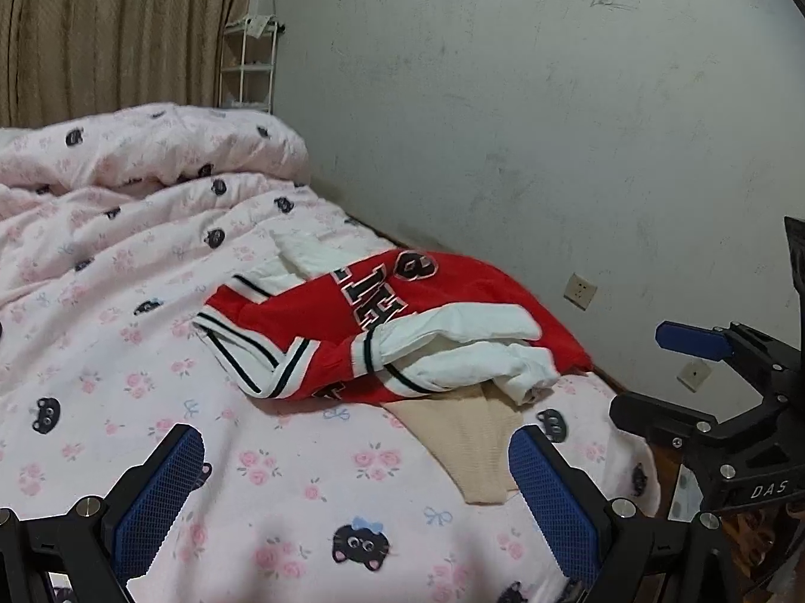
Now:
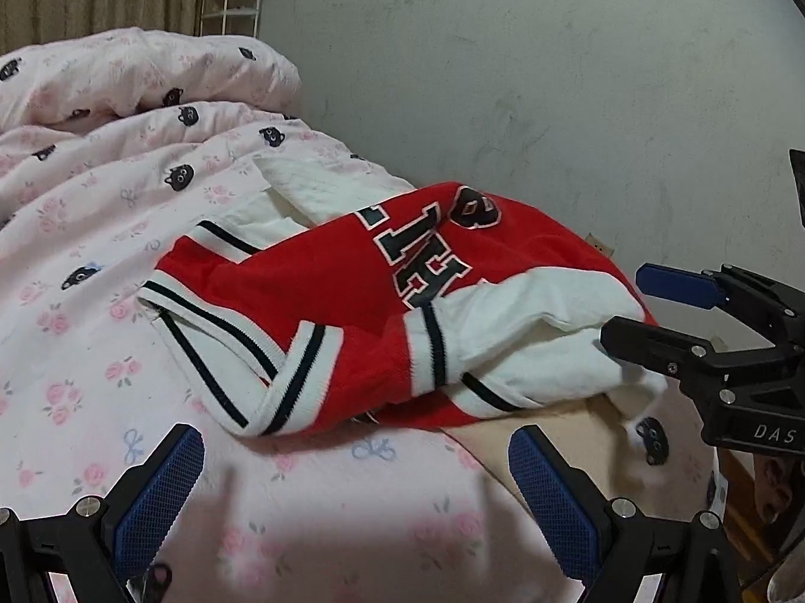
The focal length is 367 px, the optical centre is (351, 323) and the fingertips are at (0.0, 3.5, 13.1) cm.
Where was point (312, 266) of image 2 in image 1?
[303, 306]
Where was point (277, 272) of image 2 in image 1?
[282, 309]
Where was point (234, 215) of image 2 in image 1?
[256, 271]
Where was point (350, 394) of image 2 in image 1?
[318, 374]
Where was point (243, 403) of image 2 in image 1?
[259, 381]
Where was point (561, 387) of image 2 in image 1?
[454, 376]
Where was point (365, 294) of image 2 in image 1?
[334, 322]
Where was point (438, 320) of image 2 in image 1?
[373, 335]
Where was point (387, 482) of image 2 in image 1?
[343, 431]
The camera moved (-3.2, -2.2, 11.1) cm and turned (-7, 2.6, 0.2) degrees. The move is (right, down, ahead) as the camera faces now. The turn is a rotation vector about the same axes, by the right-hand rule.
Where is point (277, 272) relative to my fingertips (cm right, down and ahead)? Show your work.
Same point in image 1: (282, 309)
Lens distortion: too large to triangulate
Depth ≈ 17.5 cm
Right of the camera = (x - centre x) * depth / focal length = (277 - 351) * 17.5 / 367 = -3.5 cm
Down from the camera = (y - centre y) * depth / focal length = (272 - 323) * 17.5 / 367 = -2.4 cm
Offset = (right, down, depth) - fingertips = (-3.5, -2.4, 17.5) - (0.0, 3.5, 13.1) = (-3.5, -5.9, 4.4) cm
Would the fingertips close on that exact spot? no
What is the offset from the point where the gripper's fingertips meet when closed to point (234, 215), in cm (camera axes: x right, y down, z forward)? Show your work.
Same point in image 1: (256, 271)
Lens distortion: small
Without the rotation = (256, 271) rotated by (7, -2.6, -0.2) degrees = (235, 224)
Disparity in y = 224 - 215 = 9 px, too small to triangulate
Depth ≈ 22.2 cm
Right of the camera ≈ -7.6 cm
Down from the camera ≈ -7.0 cm
Offset = (right, down, depth) - fingertips = (-7.6, -7.0, 22.2) - (0.0, 3.5, 13.1) = (-7.6, -10.5, 9.1) cm
Would the fingertips close on that exact spot? no
